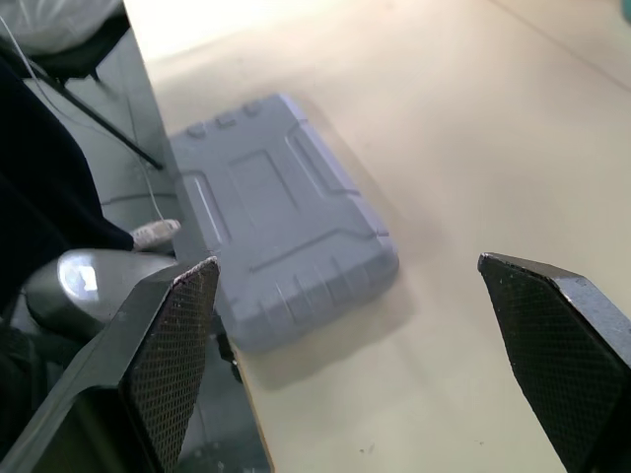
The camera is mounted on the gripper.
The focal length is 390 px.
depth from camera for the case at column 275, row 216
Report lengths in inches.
10.3 in

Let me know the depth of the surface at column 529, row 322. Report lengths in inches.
3.1 in

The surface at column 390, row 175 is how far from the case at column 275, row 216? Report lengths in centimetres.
10.2 cm

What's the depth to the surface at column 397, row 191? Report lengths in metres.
0.294 m

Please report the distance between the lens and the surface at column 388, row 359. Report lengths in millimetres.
232 mm

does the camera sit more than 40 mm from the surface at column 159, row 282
yes

